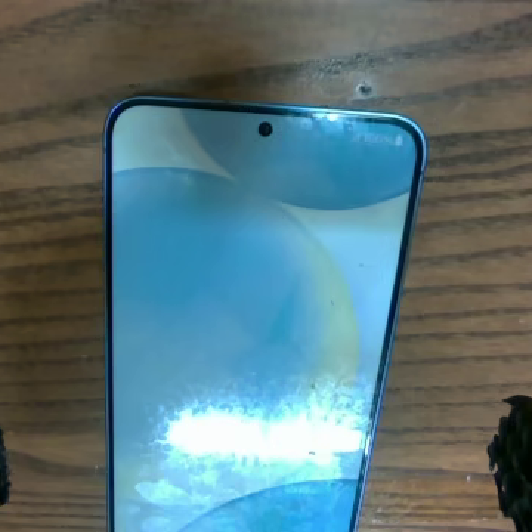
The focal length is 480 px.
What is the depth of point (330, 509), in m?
0.142
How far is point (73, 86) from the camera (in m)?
0.116
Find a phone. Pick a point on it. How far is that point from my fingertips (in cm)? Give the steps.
Where the fingertips would meet: at (231, 437), depth ~ 9.5 cm
Phone: at (262, 192), depth ~ 11.4 cm
Forward = object depth - fingertip depth = 11.4 - 9.5 = 1.9 cm
Right of the fingertips ~ 0.7 cm
Down from the fingertips ~ -5.1 cm
Straight-line distance = sqrt(forward**2 + right**2 + down**2) = sqrt(1.9**2 + 0.7**2 + (-5.1)**2) = 5.5 cm
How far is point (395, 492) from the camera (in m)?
0.151
